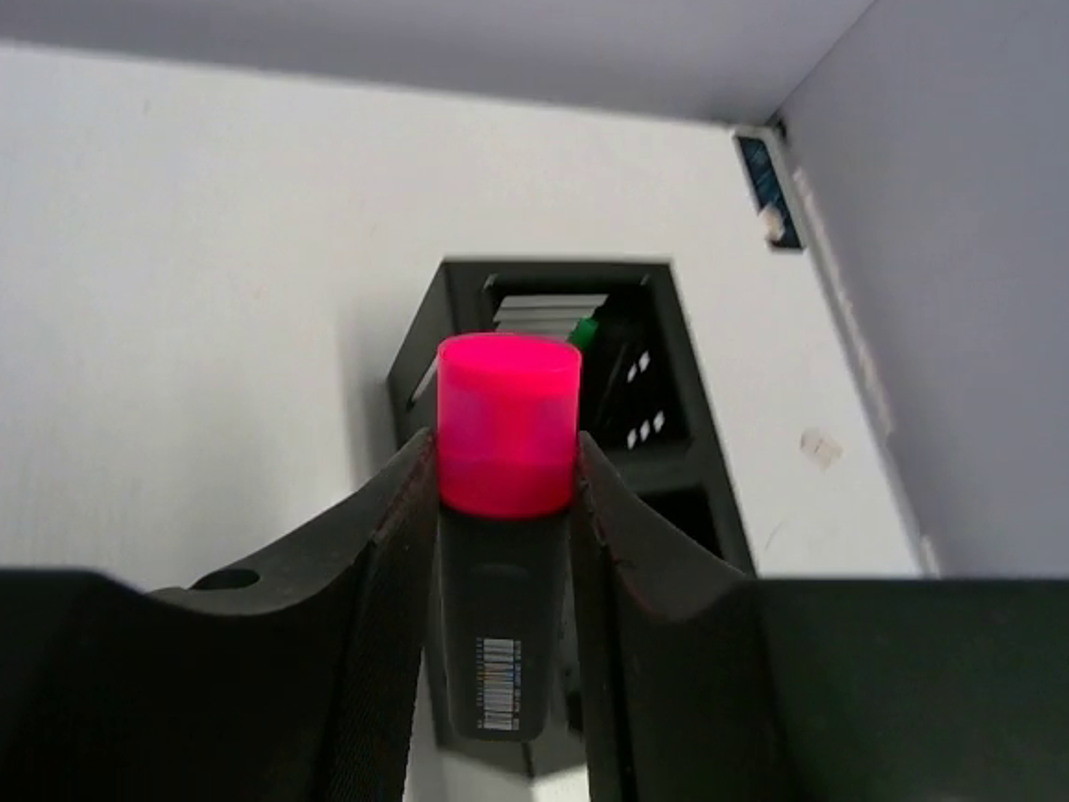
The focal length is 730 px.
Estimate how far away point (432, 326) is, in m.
0.306
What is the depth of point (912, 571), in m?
0.481
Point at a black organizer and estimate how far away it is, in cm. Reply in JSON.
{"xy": [656, 400], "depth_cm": 31.1}
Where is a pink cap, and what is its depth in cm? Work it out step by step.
Location: (508, 424)
Edge pixels: (508, 333), (508, 518)
Size in the image = 518 - 333 = 185 px
Physical size ~ 3.4 cm
Depth = focal length * physical size / size in the image = 730 * 3.4 / 185 = 13.4 cm
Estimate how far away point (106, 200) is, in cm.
38.1
